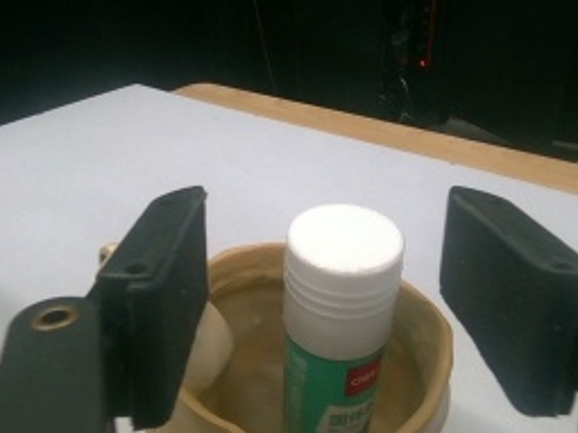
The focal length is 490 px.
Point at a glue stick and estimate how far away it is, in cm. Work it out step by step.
Pixel: (345, 243)
Edges: (286, 329), (388, 329)
Size in pixels = 388 - 286 = 102 px
Real size ≈ 2.3 cm
Distance = focal length * real size / size in pixels = 490 * 2.3 / 102 = 11.0 cm
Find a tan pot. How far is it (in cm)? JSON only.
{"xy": [223, 429], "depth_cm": 9.9}
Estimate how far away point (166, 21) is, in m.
1.272
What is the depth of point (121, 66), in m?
1.207
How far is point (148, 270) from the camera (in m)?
0.070
